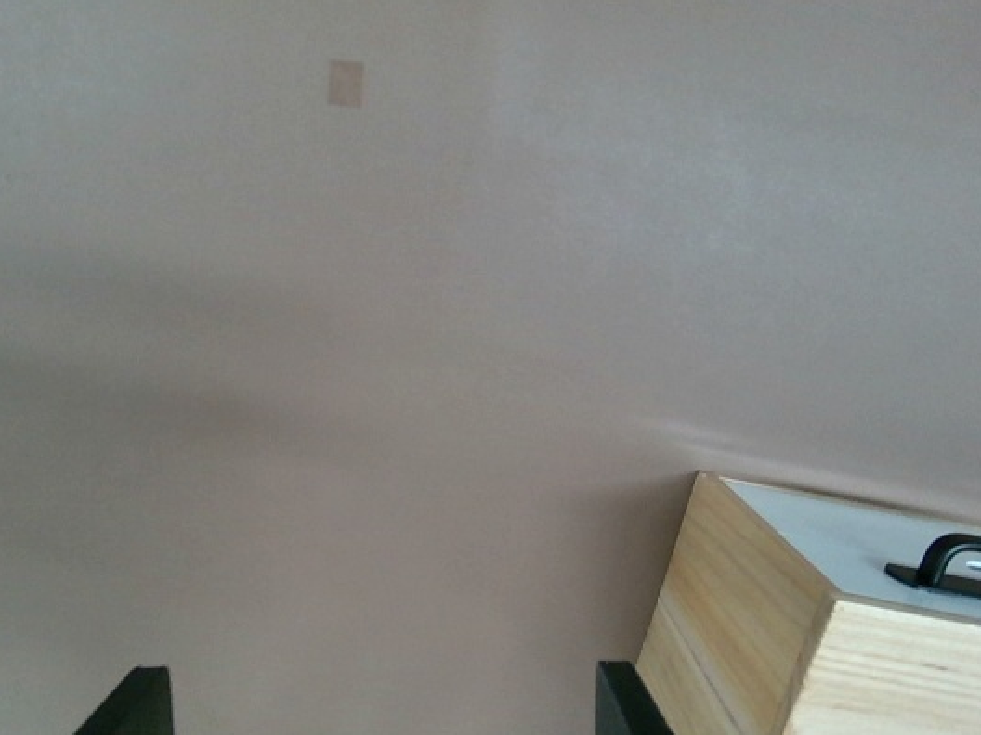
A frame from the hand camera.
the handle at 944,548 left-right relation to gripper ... right
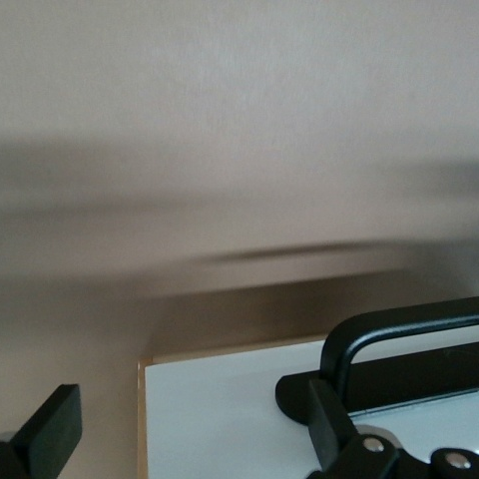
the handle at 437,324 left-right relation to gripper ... right
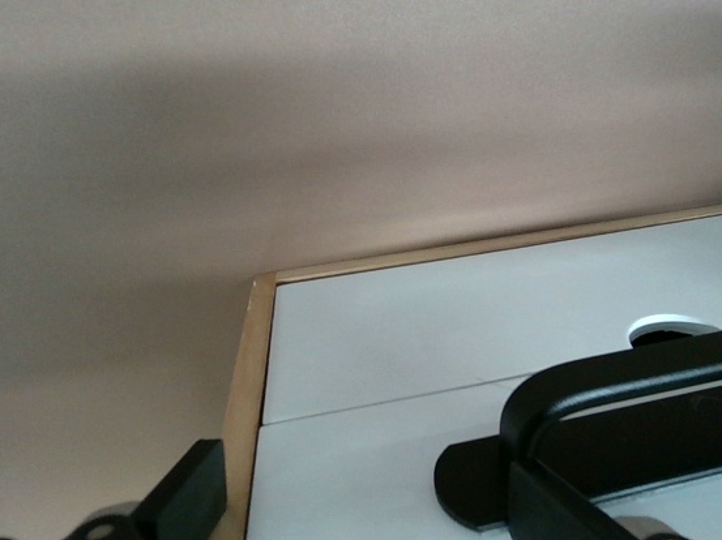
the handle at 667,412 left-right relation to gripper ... right
